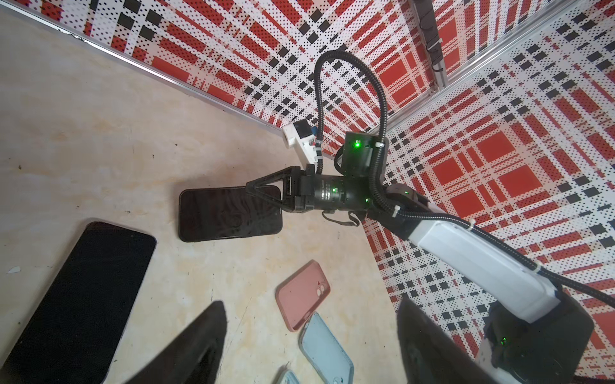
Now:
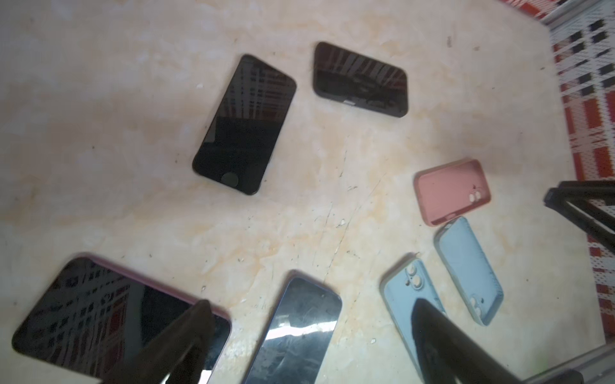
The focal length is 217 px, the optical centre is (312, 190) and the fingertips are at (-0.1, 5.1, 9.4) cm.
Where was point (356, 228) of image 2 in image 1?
[230, 366]
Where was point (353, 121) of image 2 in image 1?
[217, 258]
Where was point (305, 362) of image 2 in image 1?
out of view
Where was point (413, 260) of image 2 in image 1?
[284, 373]
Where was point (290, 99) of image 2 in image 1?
[148, 255]
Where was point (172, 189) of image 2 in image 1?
out of view
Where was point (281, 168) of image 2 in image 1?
[137, 335]
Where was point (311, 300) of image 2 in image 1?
out of view
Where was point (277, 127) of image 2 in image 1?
[133, 290]
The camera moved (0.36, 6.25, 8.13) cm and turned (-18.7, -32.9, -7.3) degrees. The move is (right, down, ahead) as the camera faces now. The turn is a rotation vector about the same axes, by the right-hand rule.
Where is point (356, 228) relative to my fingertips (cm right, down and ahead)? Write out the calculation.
Same point in image 1: (230, 366)
Lens distortion: small, but non-square pixels can throw off triangulation
Depth ≈ 28.2 cm
Right of the camera ≈ 5.8 cm
Down from the camera ≈ 4.6 cm
From the fingertips = (right, down, depth) − fingertips = (5.8, 4.6, 28.2) − (-0.1, 5.1, 9.4) = (5.9, -0.5, 18.8) cm
Would the fingertips close on that exact spot? no
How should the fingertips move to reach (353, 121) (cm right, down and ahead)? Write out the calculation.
Same point in image 1: (217, 258)
Lens distortion: small, but non-square pixels can throw off triangulation
Depth ≈ 30.3 cm
Right of the camera ≈ 5.8 cm
Down from the camera ≈ -8.9 cm
From the fingertips = (right, down, depth) − fingertips = (5.8, -8.9, 30.3) − (-0.1, 5.1, 9.4) = (5.9, -14.0, 20.9) cm
Would the fingertips close on that exact spot? no
